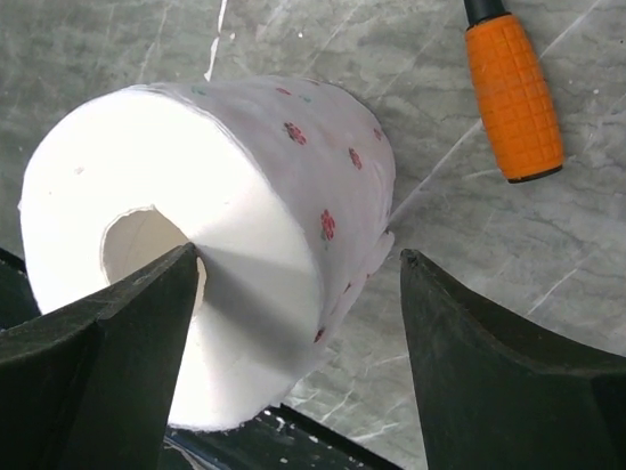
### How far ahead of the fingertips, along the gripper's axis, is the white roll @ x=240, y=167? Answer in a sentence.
The fingertips would draw even with the white roll @ x=240, y=167 after a forward move of 0.3 inches.

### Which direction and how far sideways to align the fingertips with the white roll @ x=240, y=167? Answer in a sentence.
Relative to the jaws, the side-to-side position of the white roll @ x=240, y=167 is 0.6 inches to the left.

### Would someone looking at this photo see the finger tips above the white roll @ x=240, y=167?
No.

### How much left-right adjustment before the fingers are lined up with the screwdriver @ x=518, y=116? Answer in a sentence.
Compared with the fingertips, the screwdriver @ x=518, y=116 sits off to the side by 3.2 inches to the right.

